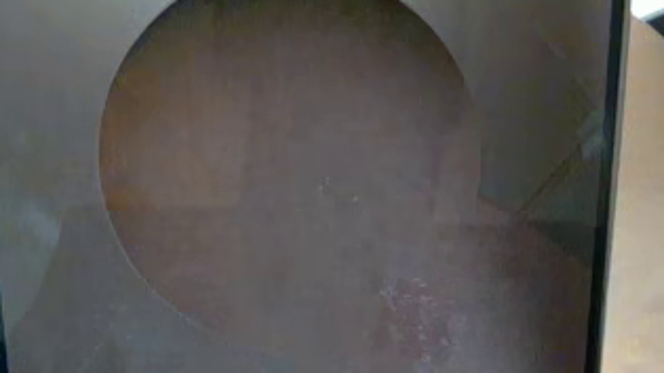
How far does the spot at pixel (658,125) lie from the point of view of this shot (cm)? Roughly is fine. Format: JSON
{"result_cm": 89}
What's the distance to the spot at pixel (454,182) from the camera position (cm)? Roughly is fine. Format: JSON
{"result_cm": 8}
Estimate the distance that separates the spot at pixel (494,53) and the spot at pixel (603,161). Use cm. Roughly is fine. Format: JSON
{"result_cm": 2}
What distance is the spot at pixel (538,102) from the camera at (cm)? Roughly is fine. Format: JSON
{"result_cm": 8}
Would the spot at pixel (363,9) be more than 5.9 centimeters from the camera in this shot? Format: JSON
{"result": true}
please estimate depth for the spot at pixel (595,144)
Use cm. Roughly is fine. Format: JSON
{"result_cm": 8}
